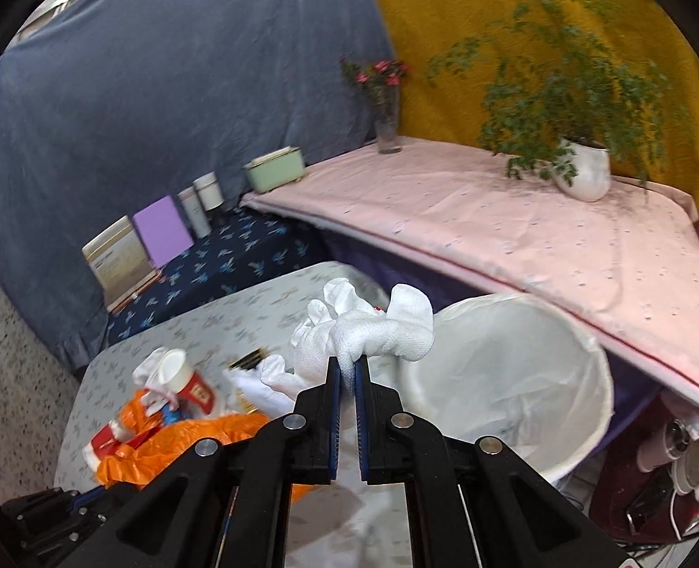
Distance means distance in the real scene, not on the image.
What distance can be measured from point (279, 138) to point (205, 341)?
86.2cm

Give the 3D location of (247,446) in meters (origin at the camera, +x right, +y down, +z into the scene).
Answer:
(-0.030, 0.047, 0.070)

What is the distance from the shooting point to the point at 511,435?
398 mm

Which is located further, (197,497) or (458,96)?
(458,96)

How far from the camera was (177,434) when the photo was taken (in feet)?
0.471

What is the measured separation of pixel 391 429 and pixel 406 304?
8.2cm

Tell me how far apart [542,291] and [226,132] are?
104.2 cm

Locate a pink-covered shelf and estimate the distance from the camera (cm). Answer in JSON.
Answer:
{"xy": [507, 226], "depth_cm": 45.0}

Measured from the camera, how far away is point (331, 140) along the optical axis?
110.7 centimetres

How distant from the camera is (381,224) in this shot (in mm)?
519

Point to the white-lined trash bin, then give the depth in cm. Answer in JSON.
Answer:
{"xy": [507, 377], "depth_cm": 40.3}

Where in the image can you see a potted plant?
[581,166]

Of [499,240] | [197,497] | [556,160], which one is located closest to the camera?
[197,497]

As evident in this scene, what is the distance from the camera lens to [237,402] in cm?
31.9

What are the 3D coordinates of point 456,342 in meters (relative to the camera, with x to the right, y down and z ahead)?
(0.149, 0.080, 0.372)

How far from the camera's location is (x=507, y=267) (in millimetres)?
352

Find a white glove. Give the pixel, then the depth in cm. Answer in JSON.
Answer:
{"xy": [369, 336], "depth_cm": 12.3}

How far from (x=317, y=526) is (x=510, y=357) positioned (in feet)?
1.175

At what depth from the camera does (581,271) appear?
0.316 metres

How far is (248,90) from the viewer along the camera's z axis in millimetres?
810

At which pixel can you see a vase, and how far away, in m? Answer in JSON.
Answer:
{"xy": [388, 125], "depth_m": 0.991}
